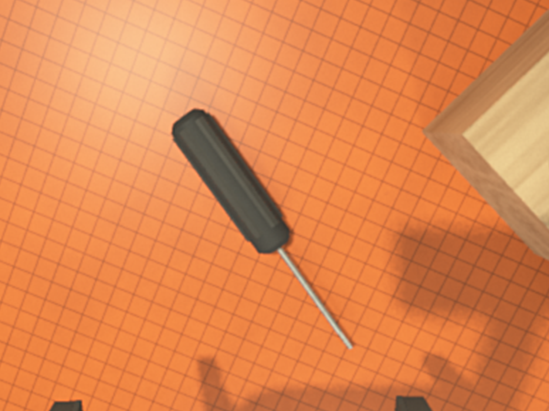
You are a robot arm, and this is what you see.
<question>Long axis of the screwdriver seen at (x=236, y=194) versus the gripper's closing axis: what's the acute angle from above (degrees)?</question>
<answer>55 deg</answer>
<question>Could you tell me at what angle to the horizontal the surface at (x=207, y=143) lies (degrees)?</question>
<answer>9 deg</answer>
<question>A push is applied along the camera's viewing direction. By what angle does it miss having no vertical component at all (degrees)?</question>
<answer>82 deg</answer>
